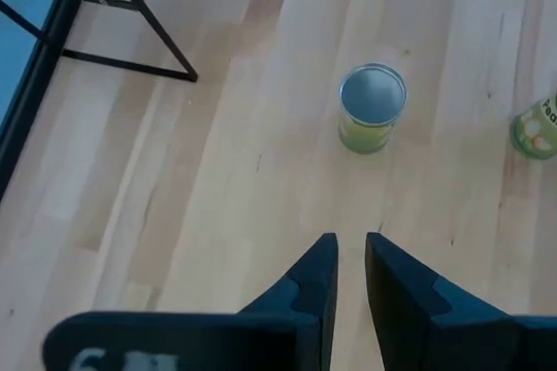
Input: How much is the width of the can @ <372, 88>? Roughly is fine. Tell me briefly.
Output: Approximately 6 cm.
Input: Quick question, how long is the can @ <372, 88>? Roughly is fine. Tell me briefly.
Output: Estimated 11 cm.
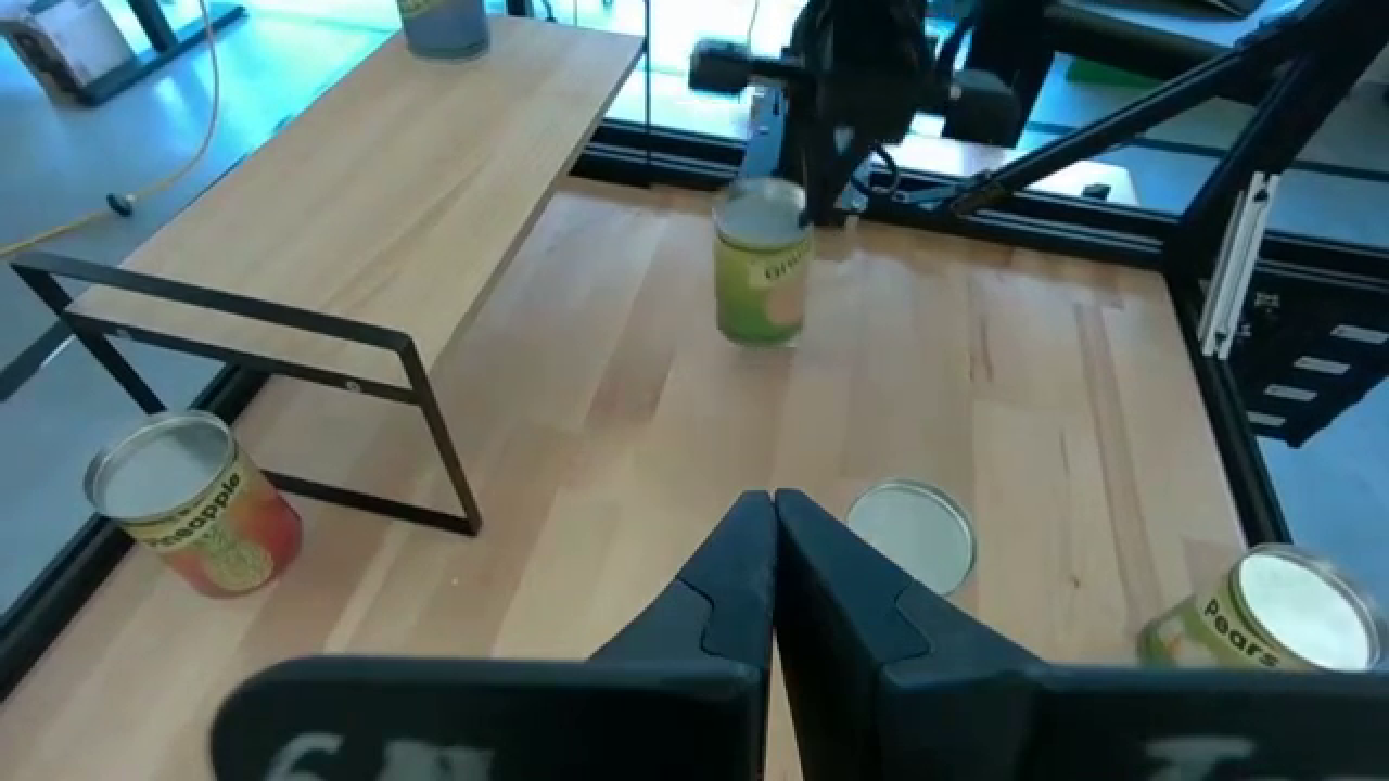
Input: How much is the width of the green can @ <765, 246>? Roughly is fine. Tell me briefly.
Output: Approximately 7 cm.
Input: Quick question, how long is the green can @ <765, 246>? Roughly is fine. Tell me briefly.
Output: Estimated 12 cm.
